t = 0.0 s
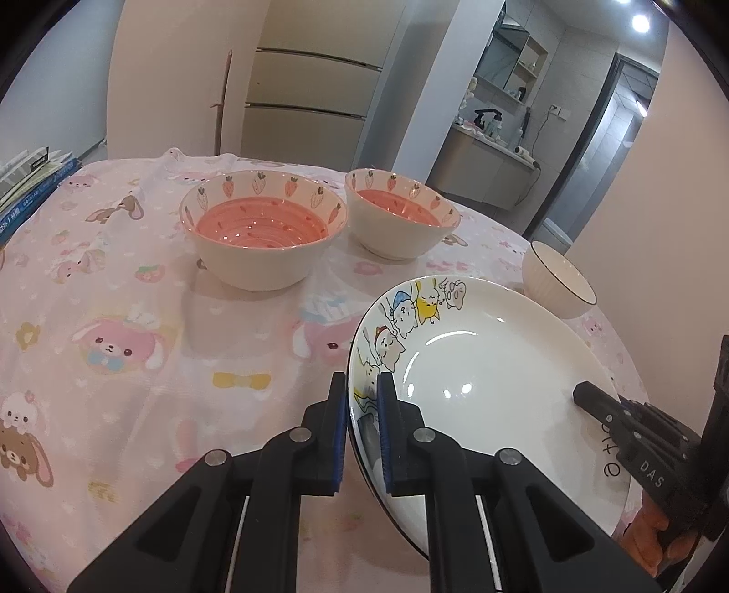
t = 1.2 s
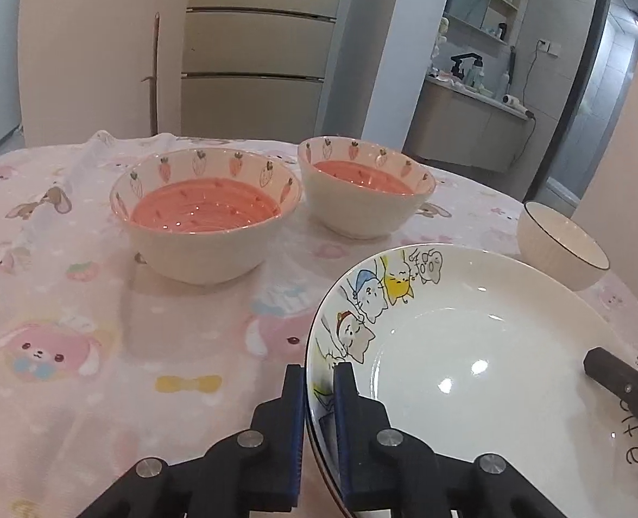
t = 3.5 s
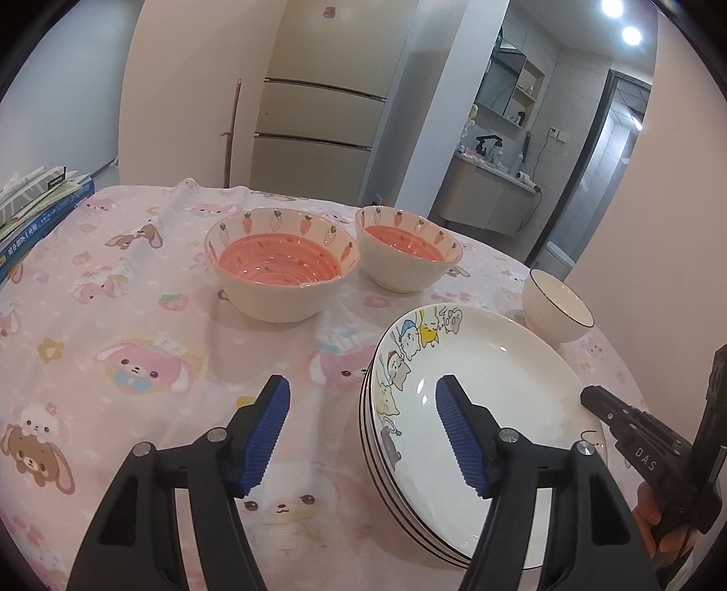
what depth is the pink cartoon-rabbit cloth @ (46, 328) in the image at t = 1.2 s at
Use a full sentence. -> The distance from the camera to the pink cartoon-rabbit cloth @ (46, 328) in the image at t = 1.2 s comes out to 15.4 centimeters.
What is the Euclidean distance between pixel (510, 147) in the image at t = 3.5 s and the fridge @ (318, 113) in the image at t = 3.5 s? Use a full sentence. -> From pixel (510, 147) in the image at t = 3.5 s to the fridge @ (318, 113) in the image at t = 3.5 s it is 165.9 centimeters.
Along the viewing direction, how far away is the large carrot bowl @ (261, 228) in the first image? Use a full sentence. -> In camera coordinates, the large carrot bowl @ (261, 228) in the first image has a depth of 23.2 centimeters.
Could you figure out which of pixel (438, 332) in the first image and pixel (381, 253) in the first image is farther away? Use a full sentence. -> Of the pair pixel (438, 332) in the first image and pixel (381, 253) in the first image, the one farther out is pixel (381, 253) in the first image.
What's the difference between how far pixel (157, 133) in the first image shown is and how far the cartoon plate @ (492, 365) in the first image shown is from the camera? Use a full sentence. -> Subtracting the depth of the cartoon plate @ (492, 365) in the first image shown from that of pixel (157, 133) in the first image shown gives 81.7 centimeters.
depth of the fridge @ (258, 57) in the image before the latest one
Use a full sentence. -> Judging by eye, the fridge @ (258, 57) in the image before the latest one is 100.6 centimeters from the camera.
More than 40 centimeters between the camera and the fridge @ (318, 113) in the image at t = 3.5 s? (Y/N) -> Y
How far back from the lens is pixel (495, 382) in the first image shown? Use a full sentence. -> The camera is separated from pixel (495, 382) in the first image shown by 18.2 centimeters.
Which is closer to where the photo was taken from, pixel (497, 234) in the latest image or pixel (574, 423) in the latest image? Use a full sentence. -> Between pixel (497, 234) in the latest image and pixel (574, 423) in the latest image, the one more in the foreground is pixel (574, 423) in the latest image.
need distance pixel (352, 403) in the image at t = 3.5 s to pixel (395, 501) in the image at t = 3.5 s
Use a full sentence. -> distance from pixel (352, 403) in the image at t = 3.5 s to pixel (395, 501) in the image at t = 3.5 s is roughly 8.8 centimeters
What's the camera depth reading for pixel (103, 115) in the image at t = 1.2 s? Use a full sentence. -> Judging by eye, pixel (103, 115) in the image at t = 1.2 s is 127.7 centimeters from the camera.
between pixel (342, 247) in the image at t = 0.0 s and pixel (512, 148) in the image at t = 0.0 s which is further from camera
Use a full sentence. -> Comparing pixel (342, 247) in the image at t = 0.0 s with pixel (512, 148) in the image at t = 0.0 s, the object at greater depth is pixel (512, 148) in the image at t = 0.0 s.
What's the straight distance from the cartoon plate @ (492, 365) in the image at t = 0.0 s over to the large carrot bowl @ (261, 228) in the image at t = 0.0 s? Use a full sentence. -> The cartoon plate @ (492, 365) in the image at t = 0.0 s and the large carrot bowl @ (261, 228) in the image at t = 0.0 s are 22.2 centimeters apart.
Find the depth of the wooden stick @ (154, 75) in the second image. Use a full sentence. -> In camera coordinates, the wooden stick @ (154, 75) in the second image has a depth of 114.5 centimeters.
